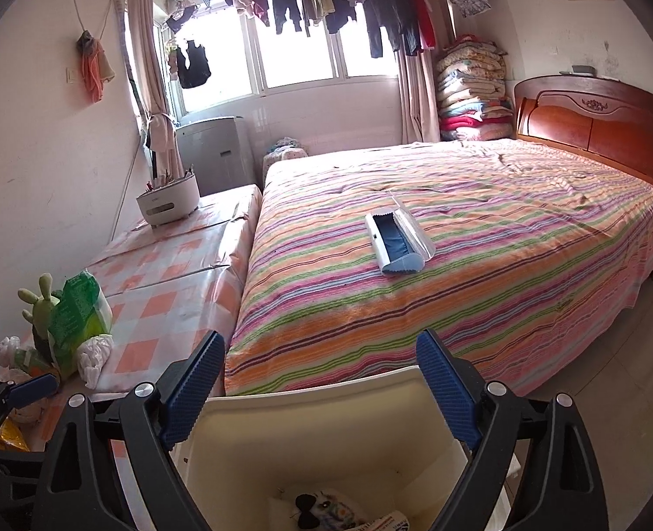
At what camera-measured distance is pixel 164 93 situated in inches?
50.02

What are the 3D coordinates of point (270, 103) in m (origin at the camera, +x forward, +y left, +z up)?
(2.235, 0.538, 1.569)

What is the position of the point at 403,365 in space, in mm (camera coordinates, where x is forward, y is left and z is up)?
(270, -83, -108)

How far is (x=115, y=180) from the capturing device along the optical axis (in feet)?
3.306

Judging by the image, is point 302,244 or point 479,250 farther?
point 302,244

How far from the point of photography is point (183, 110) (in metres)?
2.117

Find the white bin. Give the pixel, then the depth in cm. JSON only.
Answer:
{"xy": [318, 453], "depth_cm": 20.5}

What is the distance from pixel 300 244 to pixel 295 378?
0.229m

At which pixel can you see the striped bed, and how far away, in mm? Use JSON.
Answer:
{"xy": [470, 256], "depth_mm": 319}

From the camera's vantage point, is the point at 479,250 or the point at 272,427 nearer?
the point at 272,427

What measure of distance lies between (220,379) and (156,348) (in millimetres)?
91

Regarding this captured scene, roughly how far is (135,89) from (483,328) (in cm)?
198.0

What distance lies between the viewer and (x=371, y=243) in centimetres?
39.0

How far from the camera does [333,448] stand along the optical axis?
8.08 inches

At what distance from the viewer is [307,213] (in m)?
0.563

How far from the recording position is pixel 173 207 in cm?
71.6

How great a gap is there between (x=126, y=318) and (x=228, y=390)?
8.85 inches

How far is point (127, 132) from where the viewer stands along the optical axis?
3.627ft
